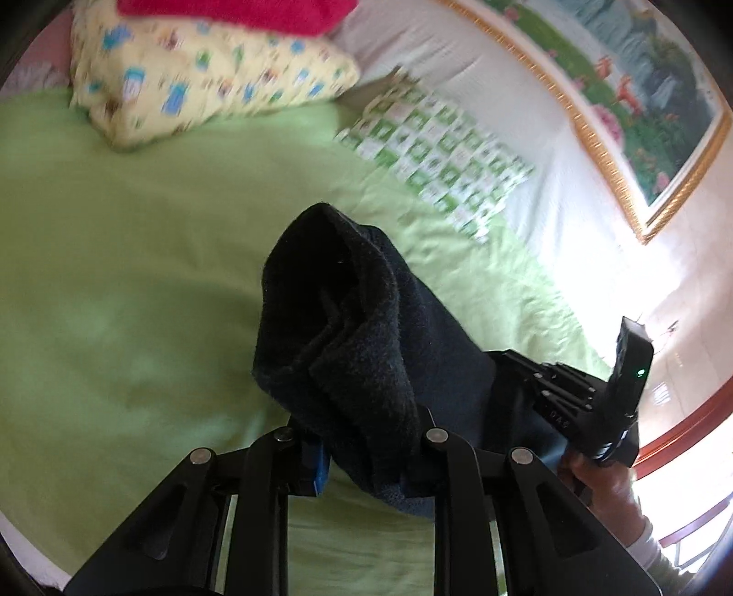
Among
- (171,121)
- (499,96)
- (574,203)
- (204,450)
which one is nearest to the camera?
(204,450)

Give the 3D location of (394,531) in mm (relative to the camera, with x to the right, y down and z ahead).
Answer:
(22, 145, 140)

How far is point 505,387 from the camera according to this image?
22.1cm

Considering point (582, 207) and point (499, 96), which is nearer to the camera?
point (499, 96)

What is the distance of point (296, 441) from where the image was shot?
7.9 cm

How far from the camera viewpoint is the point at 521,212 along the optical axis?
0.565m

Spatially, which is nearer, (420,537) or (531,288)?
(420,537)

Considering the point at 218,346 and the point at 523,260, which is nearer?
the point at 218,346

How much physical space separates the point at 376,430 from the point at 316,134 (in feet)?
1.533

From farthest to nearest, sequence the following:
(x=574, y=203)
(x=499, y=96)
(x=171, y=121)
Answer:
1. (x=574, y=203)
2. (x=499, y=96)
3. (x=171, y=121)

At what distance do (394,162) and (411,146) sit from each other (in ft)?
0.146

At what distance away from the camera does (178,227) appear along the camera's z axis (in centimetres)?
17.4

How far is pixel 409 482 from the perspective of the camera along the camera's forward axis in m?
0.068

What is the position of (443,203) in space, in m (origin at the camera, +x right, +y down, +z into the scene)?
(0.155, -0.195, 0.487)

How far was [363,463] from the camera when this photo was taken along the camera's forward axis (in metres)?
0.083

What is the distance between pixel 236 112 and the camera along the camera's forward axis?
0.928 feet

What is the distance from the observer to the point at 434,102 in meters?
0.419

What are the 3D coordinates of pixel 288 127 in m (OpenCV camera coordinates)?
(-0.110, -0.277, 0.360)

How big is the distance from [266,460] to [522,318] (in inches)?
22.60

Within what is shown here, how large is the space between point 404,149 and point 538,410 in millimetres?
447

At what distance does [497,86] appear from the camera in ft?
1.269

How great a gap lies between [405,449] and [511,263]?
2.019 ft

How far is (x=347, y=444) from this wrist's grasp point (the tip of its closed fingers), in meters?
0.051

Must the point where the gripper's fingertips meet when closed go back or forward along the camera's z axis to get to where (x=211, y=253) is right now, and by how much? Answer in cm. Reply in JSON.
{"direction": "forward", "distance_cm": 5.1}

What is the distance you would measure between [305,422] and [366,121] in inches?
20.09

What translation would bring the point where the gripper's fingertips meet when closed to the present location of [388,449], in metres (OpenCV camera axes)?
(0.009, 0.007, -0.054)

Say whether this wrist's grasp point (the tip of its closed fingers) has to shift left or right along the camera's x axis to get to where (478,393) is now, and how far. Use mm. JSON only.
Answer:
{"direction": "right", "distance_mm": 94}
